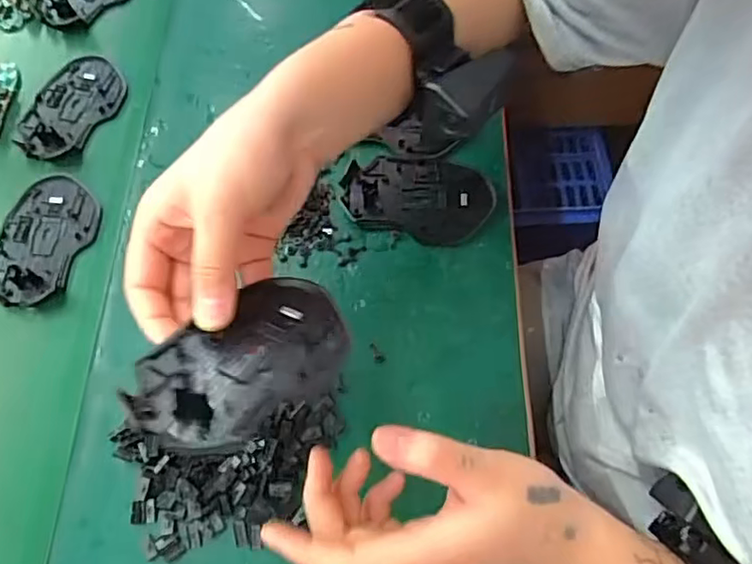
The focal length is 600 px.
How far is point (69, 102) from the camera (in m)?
0.519
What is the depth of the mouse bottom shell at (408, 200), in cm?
46.2
